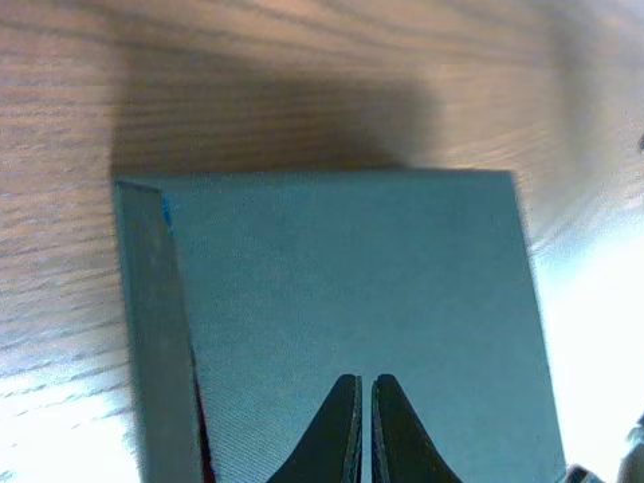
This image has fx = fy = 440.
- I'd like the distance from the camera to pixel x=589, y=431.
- Close to 64.7 centimetres.
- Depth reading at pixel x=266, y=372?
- 16.7 centimetres from the camera.
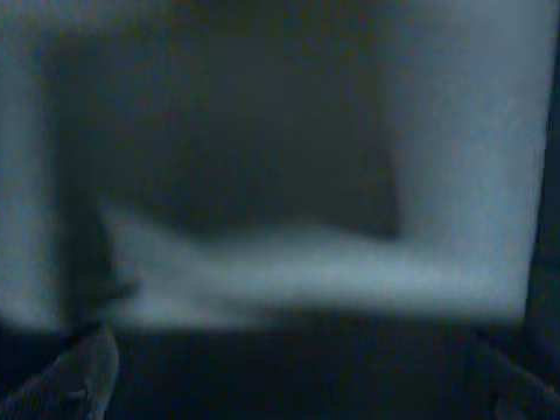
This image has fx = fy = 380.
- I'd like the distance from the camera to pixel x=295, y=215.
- Close to 11.8 centimetres.
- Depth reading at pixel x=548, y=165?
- 12.1 centimetres from the camera.
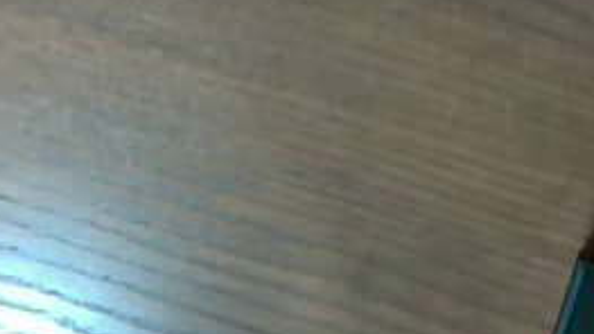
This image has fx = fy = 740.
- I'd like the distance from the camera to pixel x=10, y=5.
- Close to 28.3 centimetres.
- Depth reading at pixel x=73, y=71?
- 29.0 centimetres from the camera.
